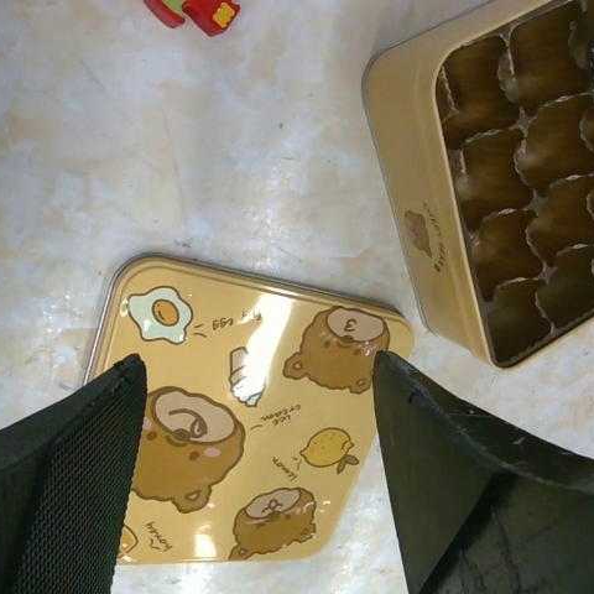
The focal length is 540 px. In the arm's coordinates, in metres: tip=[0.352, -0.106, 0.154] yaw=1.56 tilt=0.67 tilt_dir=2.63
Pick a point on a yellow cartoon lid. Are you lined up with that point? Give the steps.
Yellow cartoon lid: at (256, 347)
Going straight down, the gripper lands at: (168, 266)
Gap right in the image ≈ 0.047 m
Gap up in the image ≈ -0.049 m
Image right, in the arm's axes = (cos(yaw), sin(yaw)) = (cos(1.56), sin(1.56)) = (0.011, 1.000)
Image up, in the arm's axes = (-sin(yaw), cos(yaw)) = (-1.000, 0.011)
Move = gap right × image right + gap up × image up = 0.047 × (0.011, 1.000) + (-0.049) × (-1.000, 0.011) = (0.050, 0.046) m
New position = tip + move = (0.352, -0.106) + (0.050, 0.046) = (0.402, -0.060) m
Length of the move = √(0.050² + 0.046²) = 0.068 m
Lined up (within 0.02 m)? 0.068 ≥ 0.02, so no
